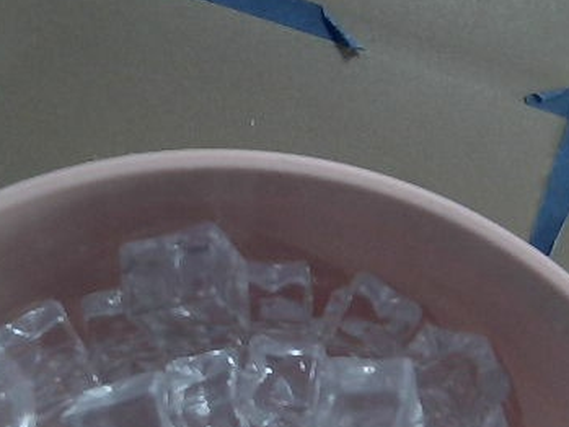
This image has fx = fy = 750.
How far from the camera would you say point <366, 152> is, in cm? 24.3 cm
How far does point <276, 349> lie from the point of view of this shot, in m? 0.174 m
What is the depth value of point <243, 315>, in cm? 17.7 cm
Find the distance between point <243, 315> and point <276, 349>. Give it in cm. 1.1 cm
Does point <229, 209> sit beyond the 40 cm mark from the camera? no
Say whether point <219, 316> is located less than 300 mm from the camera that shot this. yes
